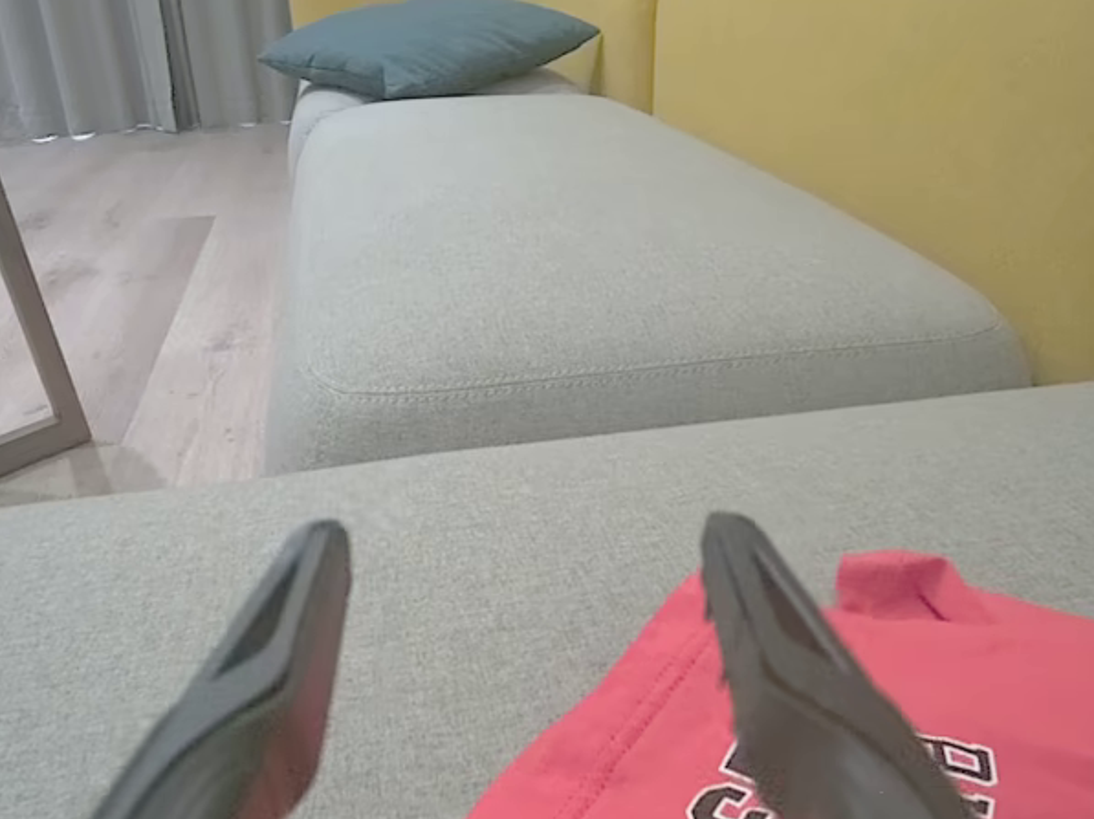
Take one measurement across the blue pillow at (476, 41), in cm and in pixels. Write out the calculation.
Physical span ~ 65.7 cm
Opposite edges: (260, 58), (598, 32)
Span in the image = sqrt((598 - 260)**2 + (58 - 32)**2) = 339 px
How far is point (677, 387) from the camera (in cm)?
60.9
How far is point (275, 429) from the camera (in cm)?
65.2
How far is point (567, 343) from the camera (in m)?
0.614
